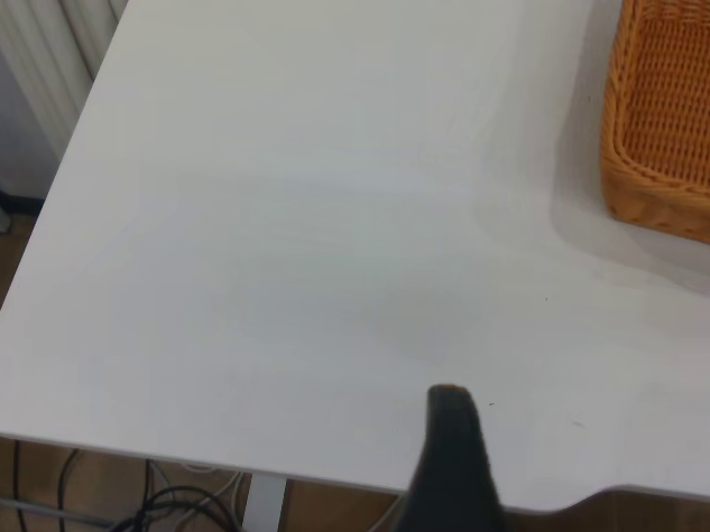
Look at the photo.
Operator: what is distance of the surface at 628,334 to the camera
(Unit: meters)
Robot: 0.505 meters
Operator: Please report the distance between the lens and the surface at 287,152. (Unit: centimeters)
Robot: 57.8 centimeters
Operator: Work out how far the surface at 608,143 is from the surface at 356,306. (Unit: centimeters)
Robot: 21.2 centimeters
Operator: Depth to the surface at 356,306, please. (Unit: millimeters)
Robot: 514 millimeters
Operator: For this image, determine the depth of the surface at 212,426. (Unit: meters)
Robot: 0.471 meters
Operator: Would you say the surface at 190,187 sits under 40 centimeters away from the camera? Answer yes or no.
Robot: No
